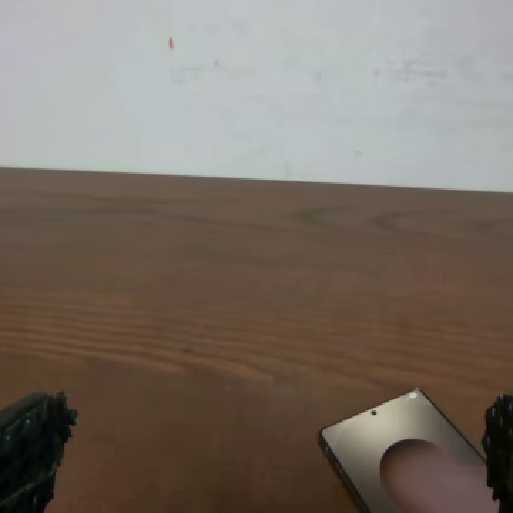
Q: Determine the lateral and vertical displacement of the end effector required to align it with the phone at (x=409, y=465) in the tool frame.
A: Right by 7.3 cm, down by 14.4 cm
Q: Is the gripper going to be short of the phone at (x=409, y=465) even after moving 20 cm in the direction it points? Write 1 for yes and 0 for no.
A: 0
